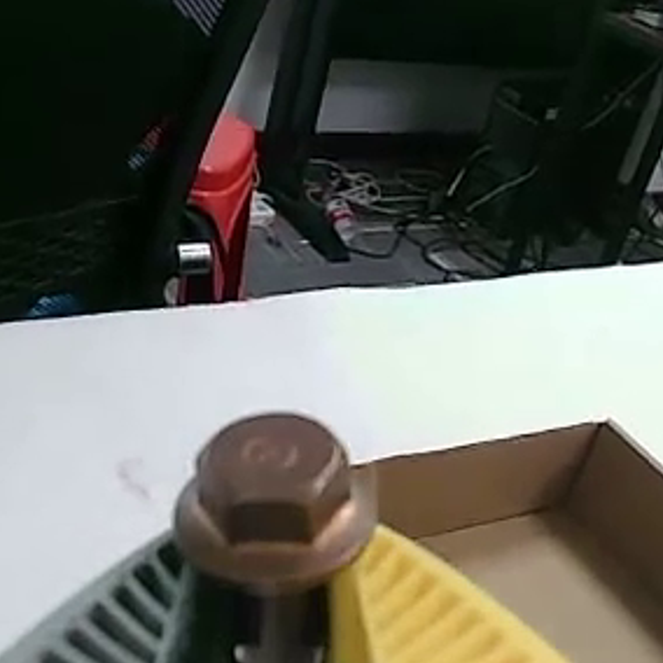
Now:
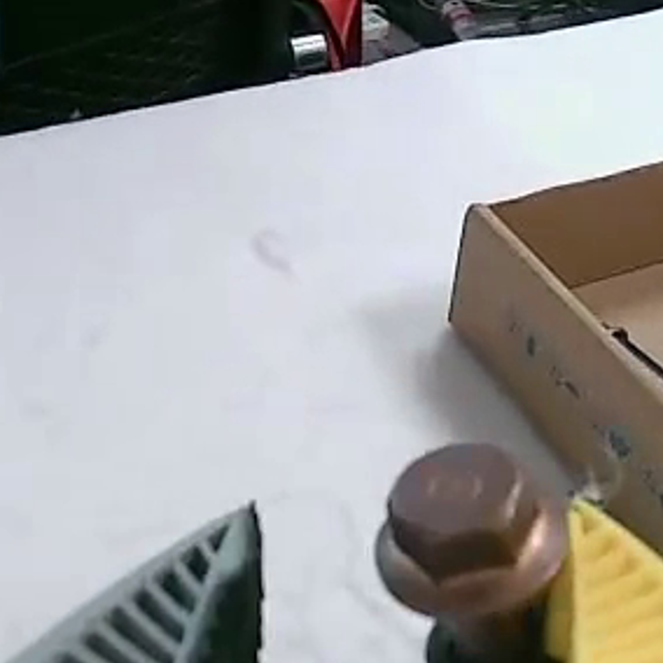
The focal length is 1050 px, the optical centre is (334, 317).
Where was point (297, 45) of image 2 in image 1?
[183, 251]
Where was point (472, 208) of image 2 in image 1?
hidden
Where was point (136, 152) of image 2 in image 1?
[22, 364]
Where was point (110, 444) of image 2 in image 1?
out of view
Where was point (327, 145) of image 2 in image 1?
[202, 377]
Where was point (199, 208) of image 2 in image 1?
[75, 428]
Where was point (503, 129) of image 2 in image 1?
[361, 378]
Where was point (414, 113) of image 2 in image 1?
[284, 353]
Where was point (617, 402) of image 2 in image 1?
out of view
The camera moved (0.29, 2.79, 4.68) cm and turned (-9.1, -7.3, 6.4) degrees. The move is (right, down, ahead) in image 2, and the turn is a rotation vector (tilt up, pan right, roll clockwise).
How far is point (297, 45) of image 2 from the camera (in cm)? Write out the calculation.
Match in image 1: (183, 251)
Lens distortion: small
With the camera's turn undone = (183, 251) rotated by (9.1, 7.3, -6.4) degrees = (300, 92)
Shift in y = 92 − 45 = 47 px
Pixels from centre = 92 − 317 = -225 px
Depth = (focal length × move down − pixels from centre × move ahead) / shift = (1050 × 2.79 − (-225) × 4.68) / 47 = (2929.5 − (-1053)) / 47 = 3982.5 / 47 = 84.7 cm
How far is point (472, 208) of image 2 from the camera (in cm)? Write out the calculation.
Match in image 1: hidden, so can't triangulate
Depth ≈ 34.0 cm
